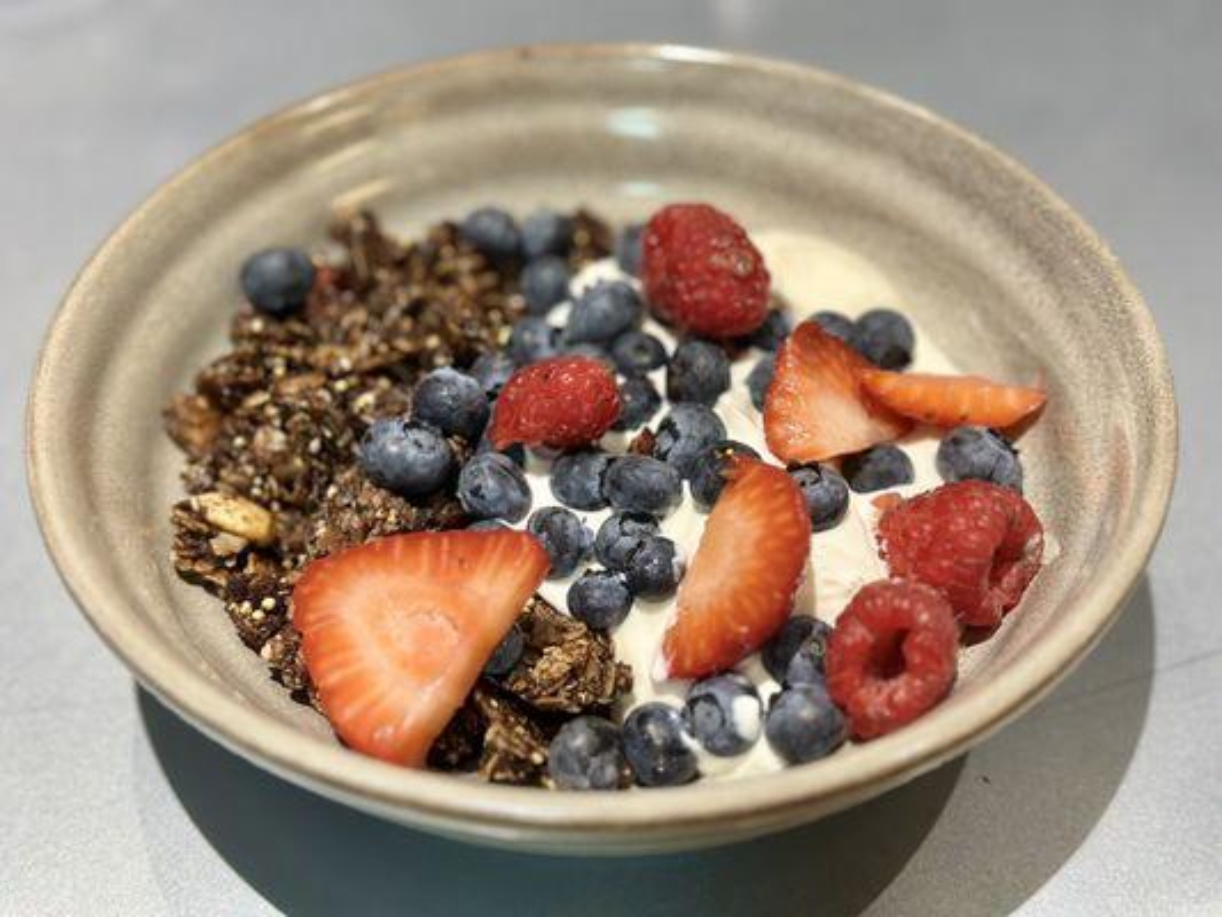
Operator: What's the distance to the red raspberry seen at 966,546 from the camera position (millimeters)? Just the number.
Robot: 297
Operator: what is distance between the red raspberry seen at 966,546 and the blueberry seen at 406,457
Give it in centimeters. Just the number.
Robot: 8.6
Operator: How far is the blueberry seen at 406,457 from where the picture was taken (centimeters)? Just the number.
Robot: 31.6
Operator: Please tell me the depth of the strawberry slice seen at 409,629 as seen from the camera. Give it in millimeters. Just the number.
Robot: 291
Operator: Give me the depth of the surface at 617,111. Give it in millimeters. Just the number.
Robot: 387
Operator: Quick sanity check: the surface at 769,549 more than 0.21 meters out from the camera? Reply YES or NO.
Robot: YES
